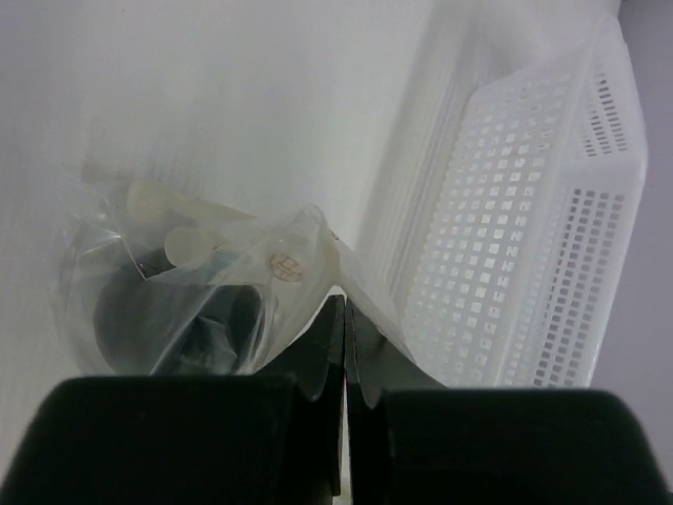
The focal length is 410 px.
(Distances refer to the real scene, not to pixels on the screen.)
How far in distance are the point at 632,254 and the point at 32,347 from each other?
0.702 meters

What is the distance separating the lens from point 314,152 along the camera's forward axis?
0.250 meters

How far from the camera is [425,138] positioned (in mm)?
325

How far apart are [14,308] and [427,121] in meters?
0.285

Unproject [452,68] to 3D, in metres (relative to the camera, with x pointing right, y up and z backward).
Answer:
(0.091, 0.151, -0.335)

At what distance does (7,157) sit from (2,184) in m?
0.010

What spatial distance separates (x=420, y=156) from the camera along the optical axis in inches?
12.79

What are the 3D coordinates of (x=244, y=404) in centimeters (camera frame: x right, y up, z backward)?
(-0.8, -1.2, -3.3)

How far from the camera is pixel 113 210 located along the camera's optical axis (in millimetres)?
176

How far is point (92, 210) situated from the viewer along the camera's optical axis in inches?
6.72

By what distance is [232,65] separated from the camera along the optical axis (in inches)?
7.99

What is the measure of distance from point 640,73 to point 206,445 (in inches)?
31.76

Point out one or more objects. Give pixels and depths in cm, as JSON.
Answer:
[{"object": "zip-top bag", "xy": [226, 268], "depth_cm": 20.5}, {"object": "fake food", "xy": [131, 316], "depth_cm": 18.8}]

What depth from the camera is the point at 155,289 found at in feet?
0.631

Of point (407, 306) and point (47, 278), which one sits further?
point (407, 306)

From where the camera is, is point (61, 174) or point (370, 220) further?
point (370, 220)

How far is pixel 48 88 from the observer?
0.503 feet

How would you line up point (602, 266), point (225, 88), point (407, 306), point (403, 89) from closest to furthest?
point (225, 88)
point (403, 89)
point (407, 306)
point (602, 266)
